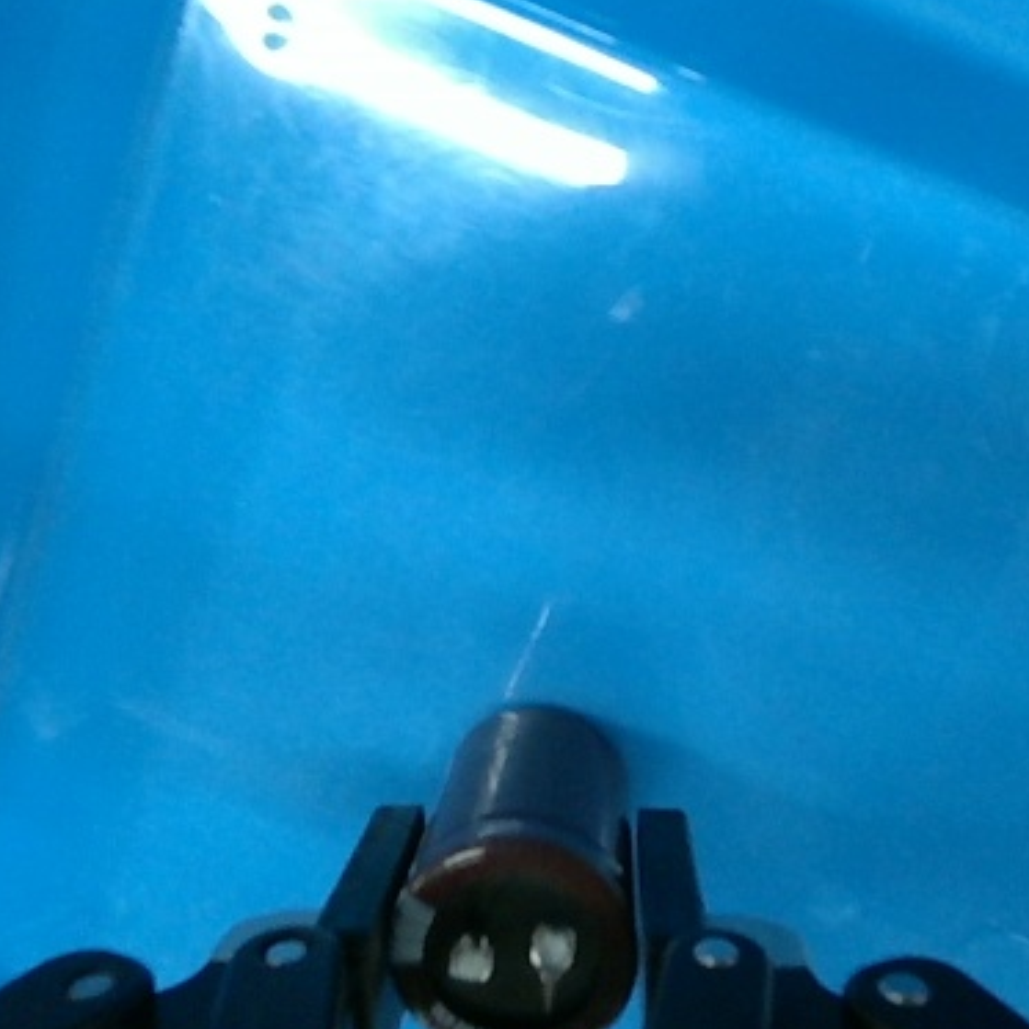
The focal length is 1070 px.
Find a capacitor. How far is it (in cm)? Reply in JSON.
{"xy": [514, 914], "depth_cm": 12.9}
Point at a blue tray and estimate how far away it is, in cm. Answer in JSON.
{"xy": [710, 288], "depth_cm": 15.2}
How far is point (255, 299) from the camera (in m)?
0.157
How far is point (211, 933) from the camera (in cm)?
18.8
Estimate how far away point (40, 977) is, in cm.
11.1
